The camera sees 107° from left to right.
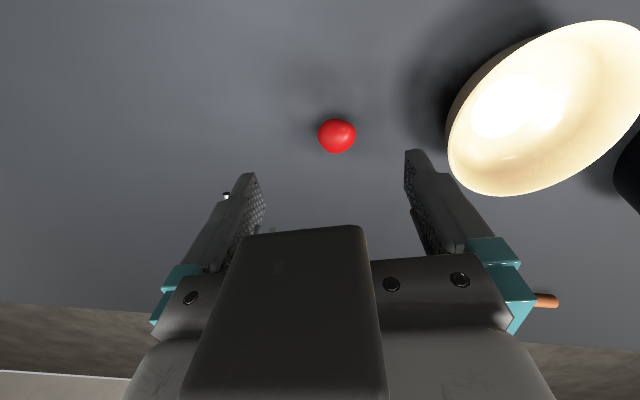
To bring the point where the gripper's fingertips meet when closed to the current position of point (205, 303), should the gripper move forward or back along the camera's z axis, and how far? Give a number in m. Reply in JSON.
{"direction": "back", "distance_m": 0.086}

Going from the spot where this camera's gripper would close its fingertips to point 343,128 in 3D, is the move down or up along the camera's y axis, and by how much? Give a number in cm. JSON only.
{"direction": "up", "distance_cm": 4.6}

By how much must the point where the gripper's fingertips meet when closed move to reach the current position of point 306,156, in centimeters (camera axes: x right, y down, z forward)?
(-2.0, -3.1, 8.4)

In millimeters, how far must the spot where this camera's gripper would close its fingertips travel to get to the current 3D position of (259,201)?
49

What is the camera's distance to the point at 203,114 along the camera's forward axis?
21.9 centimetres

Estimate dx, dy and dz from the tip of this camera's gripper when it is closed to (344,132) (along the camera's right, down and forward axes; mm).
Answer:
(14, -43, 42)

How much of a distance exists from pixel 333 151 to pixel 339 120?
27mm

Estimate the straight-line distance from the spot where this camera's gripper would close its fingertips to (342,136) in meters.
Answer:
0.06

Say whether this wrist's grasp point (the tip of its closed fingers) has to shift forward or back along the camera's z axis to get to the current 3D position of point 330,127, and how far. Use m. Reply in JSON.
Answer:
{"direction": "forward", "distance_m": 0.045}

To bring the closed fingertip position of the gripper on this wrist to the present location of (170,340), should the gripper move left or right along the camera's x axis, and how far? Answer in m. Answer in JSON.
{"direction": "left", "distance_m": 0.048}

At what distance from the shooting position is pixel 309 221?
0.30 meters

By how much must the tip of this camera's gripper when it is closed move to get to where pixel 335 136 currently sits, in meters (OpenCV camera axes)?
(0.007, -0.040, 0.044)

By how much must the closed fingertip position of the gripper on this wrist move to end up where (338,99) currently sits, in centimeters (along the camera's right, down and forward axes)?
(1.0, -7.4, 4.9)

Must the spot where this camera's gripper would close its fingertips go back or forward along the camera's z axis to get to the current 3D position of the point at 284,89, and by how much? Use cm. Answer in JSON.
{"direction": "forward", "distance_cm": 4.6}

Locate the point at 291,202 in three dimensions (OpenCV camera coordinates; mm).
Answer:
(-34, 3, 280)

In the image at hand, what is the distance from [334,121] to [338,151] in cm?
2.6

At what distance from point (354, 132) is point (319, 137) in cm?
3.1

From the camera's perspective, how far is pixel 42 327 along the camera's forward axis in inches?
101.37

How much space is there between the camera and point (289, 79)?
0.651 feet

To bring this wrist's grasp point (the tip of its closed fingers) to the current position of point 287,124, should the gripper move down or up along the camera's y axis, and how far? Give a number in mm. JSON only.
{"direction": "up", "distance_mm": 57}
